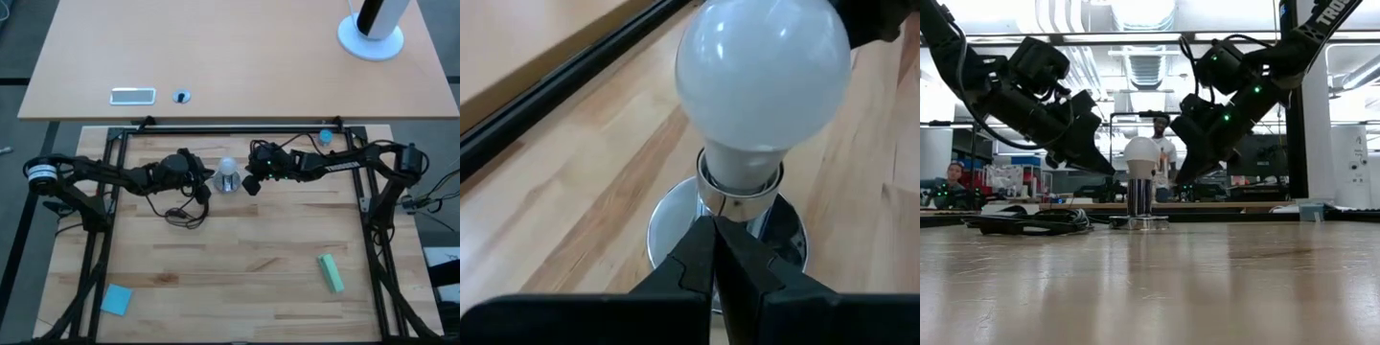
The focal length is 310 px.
1. The spot at pixel <619, 198>: less than 20 in from camera? Write 1 for yes and 0 for no.
1
2. Quick one: depth of the lightbulb at <765, 81>?
approx. 3.8 in
3. What's the length of the vector from the lightbulb at <765, 81> to the spot at pixel <727, 313>?
approx. 2.7 in
4. From the camera's point of view, is the spot at pixel <890, 236> more than 4 in away? Write 1 for yes and 0 for no.
1
5. Is distance camera to the spot at pixel <727, 313> smaller than 8 in? Write 1 for yes and 0 for no.
1
6. More than 14 in between the camera and the spot at pixel <489, 172>? Write 1 for yes and 0 for no.
0
7. I'm wondering how far the spot at pixel <619, 198> is from the spot at pixel <587, 204>.
approx. 0.9 in
8. depth from camera for the spot at pixel <489, 60>
approx. 13.5 in
